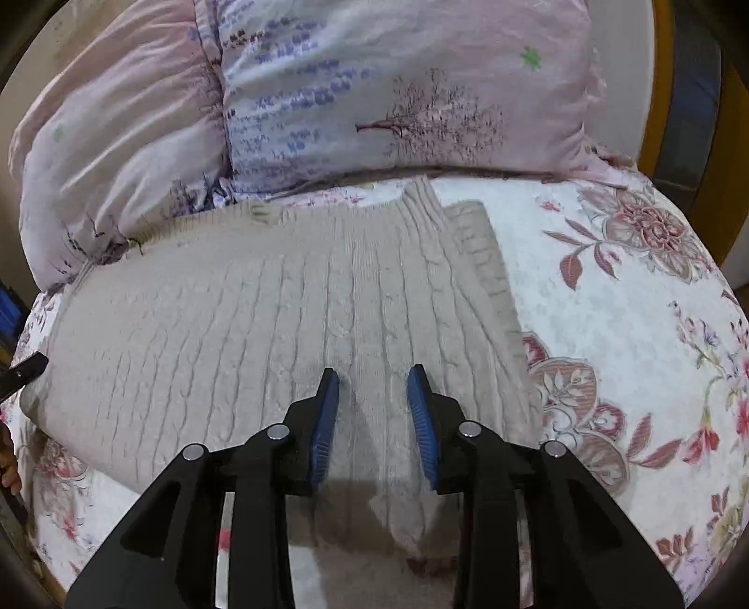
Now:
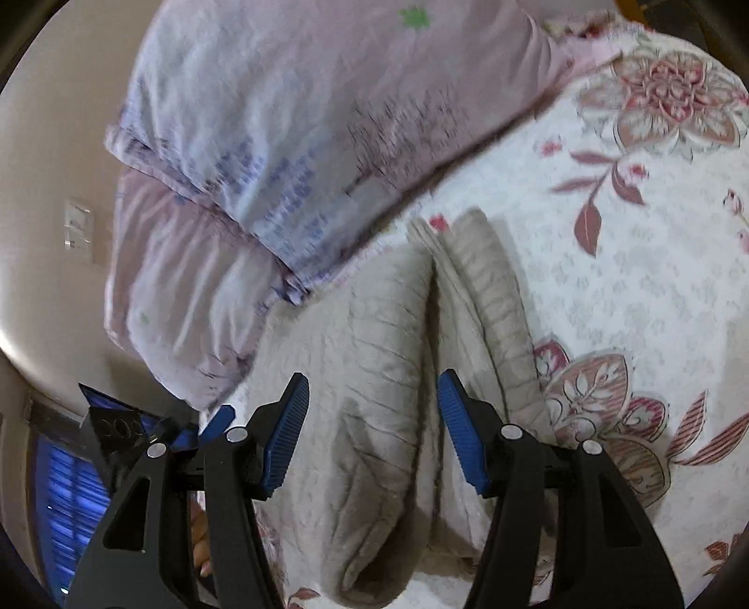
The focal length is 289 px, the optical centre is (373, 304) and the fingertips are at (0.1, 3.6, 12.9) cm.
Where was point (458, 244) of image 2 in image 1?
[460, 219]
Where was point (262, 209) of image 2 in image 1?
[267, 90]
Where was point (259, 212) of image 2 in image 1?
[260, 92]
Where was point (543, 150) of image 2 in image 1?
[543, 204]
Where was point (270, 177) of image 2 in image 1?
[307, 66]
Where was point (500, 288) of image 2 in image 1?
[497, 270]
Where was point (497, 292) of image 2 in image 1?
[494, 272]
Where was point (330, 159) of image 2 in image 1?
[373, 90]
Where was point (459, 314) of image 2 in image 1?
[462, 274]
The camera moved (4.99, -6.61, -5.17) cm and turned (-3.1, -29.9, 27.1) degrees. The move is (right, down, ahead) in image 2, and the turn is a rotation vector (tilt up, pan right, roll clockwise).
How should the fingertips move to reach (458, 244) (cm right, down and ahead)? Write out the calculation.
Match in image 1: (460, 219)
Lens distortion: small
Corrected for the turn = (460, 219) rotated by (3.1, 29.9, -27.1) degrees = (594, 87)
Shift in y = 87 - 244 = -157 px
Pixels from centre = 87 - 304 = -217 px
Depth = (focal length * move down - pixels from centre * move ahead) / shift = (289 * (-6.61) - (-217) * (-5.17)) / (-157) = (-1910.29 - 1121.89) / (-157) = -3032.18 / (-157) = 19.3 cm
Right of the camera ≈ 5.9 cm
Down from the camera ≈ -4.2 cm
Offset = (right, down, depth) - fingertips = (5.9, -4.2, 19.3) - (0.1, 3.6, 12.9) = (5.8, -7.8, 6.4) cm
Between the fingers? no
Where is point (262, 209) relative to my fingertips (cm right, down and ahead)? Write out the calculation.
Match in image 1: (267, 90)
Lens distortion: too large to triangulate
Depth by eye ≈ 28.7 cm
Right of the camera ≈ -12.1 cm
Down from the camera ≈ -10.4 cm
Offset = (right, down, depth) - fingertips = (-12.1, -10.4, 28.7) - (0.1, 3.6, 12.9) = (-12.2, -14.0, 15.8) cm
Between the fingers? no
